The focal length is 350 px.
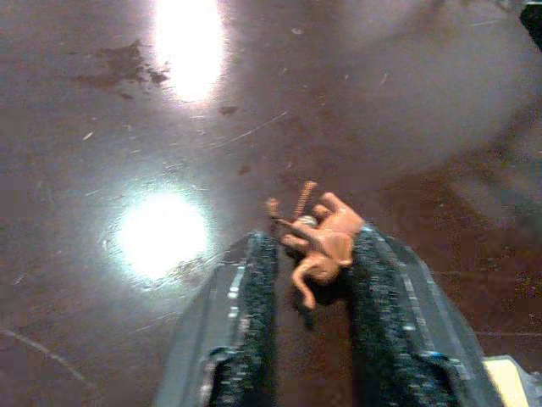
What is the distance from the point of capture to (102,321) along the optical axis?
95 mm

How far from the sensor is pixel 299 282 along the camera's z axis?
10.0 centimetres

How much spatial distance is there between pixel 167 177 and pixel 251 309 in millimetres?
67

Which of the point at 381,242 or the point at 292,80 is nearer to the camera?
the point at 381,242

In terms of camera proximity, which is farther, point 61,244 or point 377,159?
point 377,159

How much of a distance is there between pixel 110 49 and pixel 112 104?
35 millimetres

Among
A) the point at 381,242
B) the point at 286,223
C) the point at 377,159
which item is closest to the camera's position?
the point at 381,242

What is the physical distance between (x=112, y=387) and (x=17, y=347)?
27 mm

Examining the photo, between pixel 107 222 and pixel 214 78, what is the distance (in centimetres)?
8.2

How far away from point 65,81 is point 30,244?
2.88 inches

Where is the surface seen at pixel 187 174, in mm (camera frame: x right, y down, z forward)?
(-32, -10, 127)

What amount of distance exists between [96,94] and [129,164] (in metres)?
0.04

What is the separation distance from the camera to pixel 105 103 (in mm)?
138

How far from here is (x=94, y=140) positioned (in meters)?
0.13

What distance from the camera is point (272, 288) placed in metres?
0.09

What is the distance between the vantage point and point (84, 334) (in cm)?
9.3

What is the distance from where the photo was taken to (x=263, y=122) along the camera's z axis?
14.6 centimetres

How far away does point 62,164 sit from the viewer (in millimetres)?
120

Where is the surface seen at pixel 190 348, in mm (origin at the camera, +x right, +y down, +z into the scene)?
(-17, 29, 68)

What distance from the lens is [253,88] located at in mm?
156

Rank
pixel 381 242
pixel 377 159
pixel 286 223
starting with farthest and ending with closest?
pixel 377 159
pixel 286 223
pixel 381 242

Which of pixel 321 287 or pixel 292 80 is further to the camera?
pixel 292 80

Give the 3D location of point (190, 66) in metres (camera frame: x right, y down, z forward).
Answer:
(-0.038, -0.062, 0.157)
